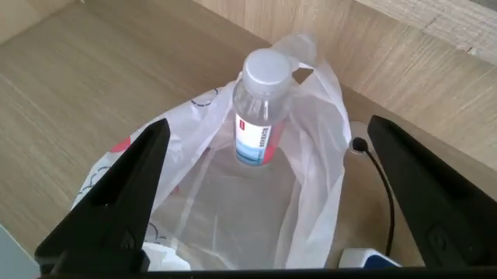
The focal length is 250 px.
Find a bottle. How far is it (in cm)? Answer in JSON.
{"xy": [262, 87], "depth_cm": 21.2}
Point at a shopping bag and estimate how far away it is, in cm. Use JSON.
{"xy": [244, 217], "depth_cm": 32.9}
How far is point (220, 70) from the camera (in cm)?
44.3
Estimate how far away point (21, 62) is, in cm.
43.9
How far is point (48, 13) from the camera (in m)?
0.479
